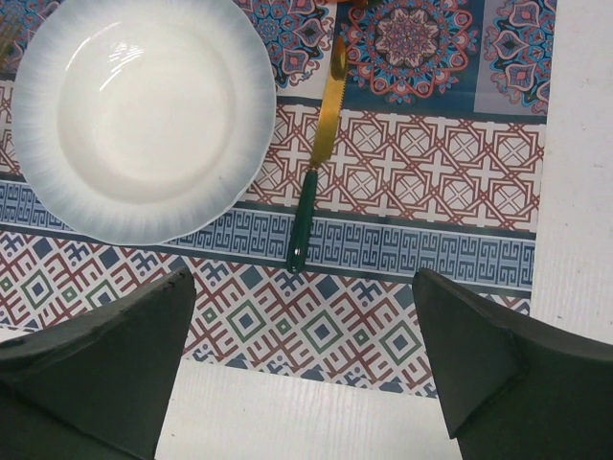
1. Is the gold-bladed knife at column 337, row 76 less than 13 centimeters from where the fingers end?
no
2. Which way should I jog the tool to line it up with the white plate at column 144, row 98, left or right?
left
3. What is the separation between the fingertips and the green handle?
14 centimeters
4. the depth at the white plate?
31 centimeters
